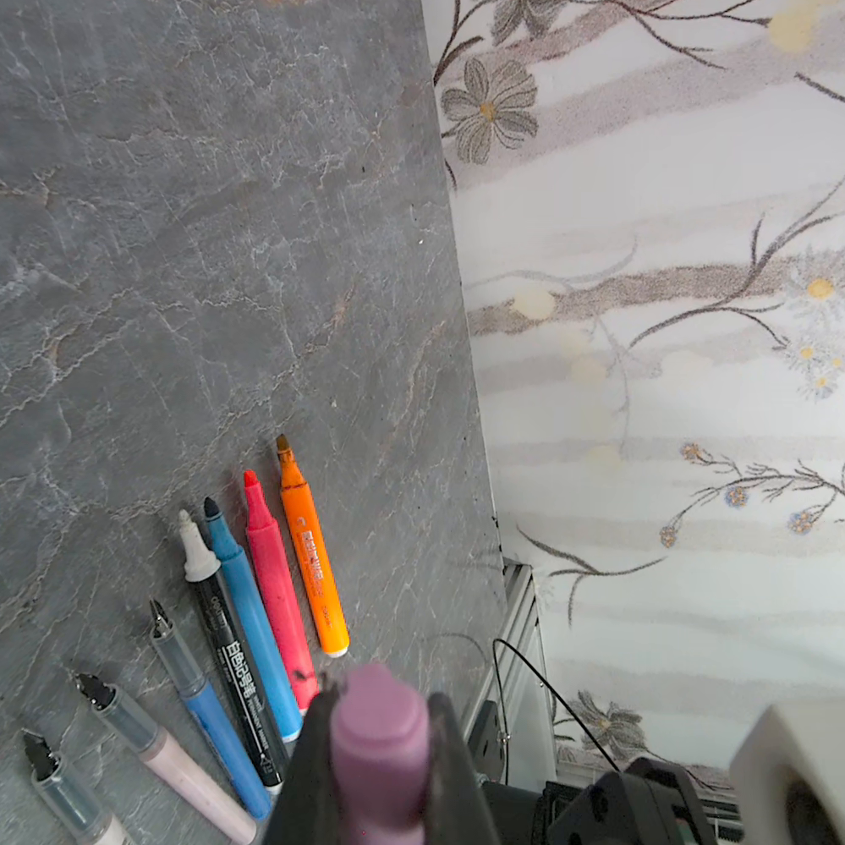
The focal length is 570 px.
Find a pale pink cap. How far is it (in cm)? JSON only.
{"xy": [378, 719], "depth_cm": 6.7}
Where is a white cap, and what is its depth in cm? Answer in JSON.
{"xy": [198, 556], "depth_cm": 23.0}
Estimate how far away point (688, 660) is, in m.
0.68
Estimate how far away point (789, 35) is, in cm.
49.6
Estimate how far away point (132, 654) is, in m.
0.21
